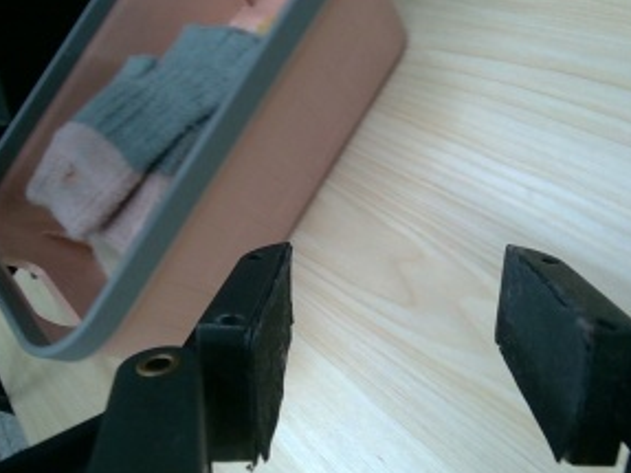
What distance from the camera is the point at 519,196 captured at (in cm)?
21.6

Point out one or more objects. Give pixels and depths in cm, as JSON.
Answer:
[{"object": "pale pink cuff", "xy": [75, 183], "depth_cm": 26.7}]

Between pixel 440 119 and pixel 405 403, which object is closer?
pixel 405 403

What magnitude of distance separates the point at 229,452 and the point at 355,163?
218 millimetres

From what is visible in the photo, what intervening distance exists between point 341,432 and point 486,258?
106mm

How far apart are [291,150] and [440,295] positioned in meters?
0.11

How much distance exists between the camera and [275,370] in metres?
0.09

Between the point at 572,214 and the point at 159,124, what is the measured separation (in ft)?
0.70

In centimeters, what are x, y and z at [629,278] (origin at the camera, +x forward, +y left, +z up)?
(17.9, -12.4, -1.6)

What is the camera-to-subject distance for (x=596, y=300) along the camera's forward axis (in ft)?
0.24

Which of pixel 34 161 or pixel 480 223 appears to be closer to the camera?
pixel 480 223

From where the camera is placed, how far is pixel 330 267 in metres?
0.26

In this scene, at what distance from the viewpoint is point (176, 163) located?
0.27 m

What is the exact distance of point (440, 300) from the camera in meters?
0.22

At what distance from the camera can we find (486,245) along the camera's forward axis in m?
0.22

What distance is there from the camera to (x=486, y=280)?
0.21 m

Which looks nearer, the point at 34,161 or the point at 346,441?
the point at 346,441

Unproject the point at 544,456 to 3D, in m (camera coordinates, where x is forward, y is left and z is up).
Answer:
(0.175, -0.088, -0.084)
